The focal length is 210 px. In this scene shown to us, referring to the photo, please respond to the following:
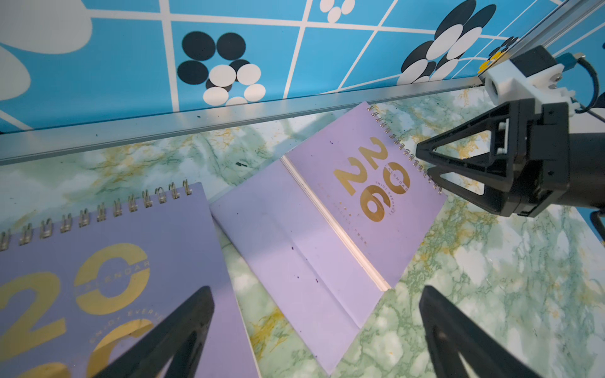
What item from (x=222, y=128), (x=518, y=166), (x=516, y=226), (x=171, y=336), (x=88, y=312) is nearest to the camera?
(x=171, y=336)

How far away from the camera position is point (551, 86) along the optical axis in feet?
0.642

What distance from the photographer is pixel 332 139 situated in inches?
9.37

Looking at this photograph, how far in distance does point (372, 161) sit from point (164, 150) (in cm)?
20.4

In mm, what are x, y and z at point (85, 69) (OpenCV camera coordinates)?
(-163, -72, 151)

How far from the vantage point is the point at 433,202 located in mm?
256

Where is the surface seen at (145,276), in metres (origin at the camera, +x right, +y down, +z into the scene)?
(-0.103, 0.057, 0.131)

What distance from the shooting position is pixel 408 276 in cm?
21.2

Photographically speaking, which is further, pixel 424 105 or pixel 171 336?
pixel 424 105

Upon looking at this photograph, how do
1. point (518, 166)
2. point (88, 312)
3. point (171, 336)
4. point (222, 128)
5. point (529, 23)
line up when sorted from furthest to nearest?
point (529, 23), point (222, 128), point (518, 166), point (88, 312), point (171, 336)

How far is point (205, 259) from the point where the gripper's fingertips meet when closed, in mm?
88

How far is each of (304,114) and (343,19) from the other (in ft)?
0.310

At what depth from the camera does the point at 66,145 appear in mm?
160

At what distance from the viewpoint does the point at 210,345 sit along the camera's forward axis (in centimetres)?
12.8

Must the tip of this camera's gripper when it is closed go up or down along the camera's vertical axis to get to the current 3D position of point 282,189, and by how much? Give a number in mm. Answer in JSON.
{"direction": "up", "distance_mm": 40}

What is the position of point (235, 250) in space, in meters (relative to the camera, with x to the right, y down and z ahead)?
(-0.060, 0.053, 0.166)

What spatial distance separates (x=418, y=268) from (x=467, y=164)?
0.108 meters

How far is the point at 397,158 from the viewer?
0.260 m

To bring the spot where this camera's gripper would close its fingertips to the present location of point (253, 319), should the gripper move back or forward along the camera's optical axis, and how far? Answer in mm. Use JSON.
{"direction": "forward", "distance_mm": 58}

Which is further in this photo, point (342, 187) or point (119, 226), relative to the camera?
point (342, 187)

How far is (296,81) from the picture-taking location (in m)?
0.252

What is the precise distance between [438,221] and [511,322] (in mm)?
125

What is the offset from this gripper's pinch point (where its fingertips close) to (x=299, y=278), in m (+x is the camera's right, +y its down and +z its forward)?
(-0.011, 0.028, 0.079)

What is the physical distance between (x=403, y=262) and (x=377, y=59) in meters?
0.241

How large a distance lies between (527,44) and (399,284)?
536 mm

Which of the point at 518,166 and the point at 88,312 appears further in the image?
the point at 518,166

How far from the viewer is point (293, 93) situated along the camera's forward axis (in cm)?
26.6
